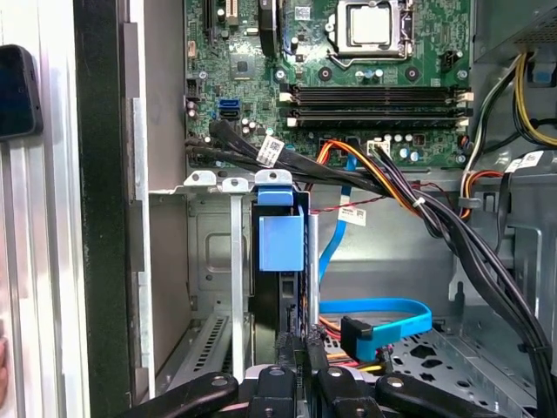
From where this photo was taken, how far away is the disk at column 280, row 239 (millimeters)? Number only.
163

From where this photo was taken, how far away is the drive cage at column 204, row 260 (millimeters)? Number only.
318

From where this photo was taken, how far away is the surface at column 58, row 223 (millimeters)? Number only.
321

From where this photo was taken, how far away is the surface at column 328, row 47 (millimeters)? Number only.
293

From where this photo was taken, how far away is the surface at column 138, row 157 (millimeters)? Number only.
149

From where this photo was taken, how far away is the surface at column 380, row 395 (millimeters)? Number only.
101

